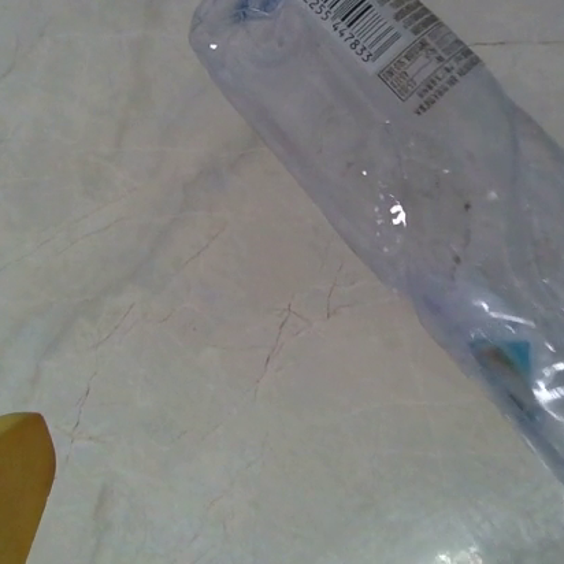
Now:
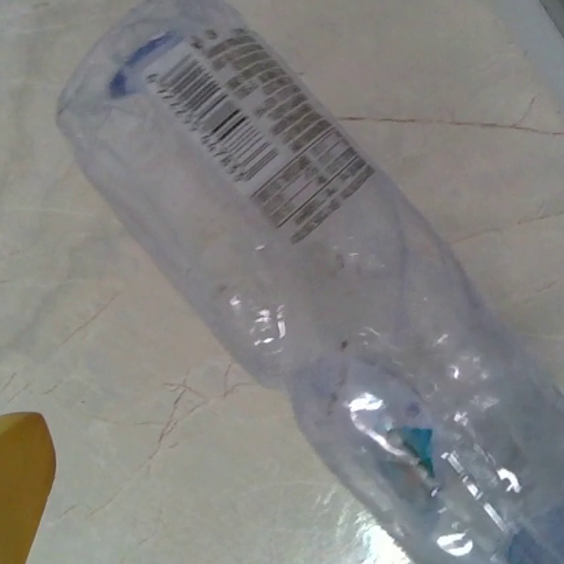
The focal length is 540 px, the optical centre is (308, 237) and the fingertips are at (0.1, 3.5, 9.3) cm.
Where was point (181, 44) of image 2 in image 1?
out of view
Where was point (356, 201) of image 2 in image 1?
[469, 81]
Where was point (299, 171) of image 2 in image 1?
[419, 51]
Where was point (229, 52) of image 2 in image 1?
out of view
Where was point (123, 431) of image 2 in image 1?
[232, 357]
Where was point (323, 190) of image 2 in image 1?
[442, 68]
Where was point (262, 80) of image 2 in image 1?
out of view
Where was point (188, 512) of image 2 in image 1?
[293, 435]
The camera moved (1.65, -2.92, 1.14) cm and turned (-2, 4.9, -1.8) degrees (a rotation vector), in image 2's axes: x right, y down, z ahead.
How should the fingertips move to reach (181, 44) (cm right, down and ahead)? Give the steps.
Same point in image 1: out of view, so can't triangulate
Depth: about 10.8 cm
Right of the camera = (x - centre x) * depth / focal length = (181 - 308) * 10.8 / 540 = -2.5 cm
Down from the camera = (y - centre y) * depth / focal length = (44 - 237) * 10.8 / 540 = -3.9 cm
From the fingertips = (right, down, depth) - fingertips = (-2.5, -3.9, 10.8) - (0.1, 3.5, 9.3) = (-2.6, -7.4, 1.5) cm
Between the fingers? no
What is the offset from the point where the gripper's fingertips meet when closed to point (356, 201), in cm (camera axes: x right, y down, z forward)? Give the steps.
Same point in image 1: (469, 81)
Lens distortion: small
With the camera's turn undone = (469, 81) rotated by (2, -4.9, 1.8) degrees = (426, 68)
Disparity in y = 68 - 201 = -133 px
Pixels from centre = 68 - 237 = -169 px
Depth = (focal length * move down - pixels from centre * move ahead) / disparity = (540 * (-2.92) - (-169) * 1.14) / (-133) = (-1576.8 - (-192.66)) / (-133) = -1384.14 / (-133) = 10.4 cm
Right of the camera = (x - centre x) * depth / focal length = (356 - 308) * 10.4 / 540 = 0.9 cm
Down from the camera = (y - centre y) * depth / focal length = (201 - 237) * 10.4 / 540 = -0.7 cm
From the fingertips = (right, down, depth) - fingertips = (0.9, -0.7, 10.4) - (0.1, 3.5, 9.3) = (0.8, -4.2, 1.1) cm
Between the fingers? no
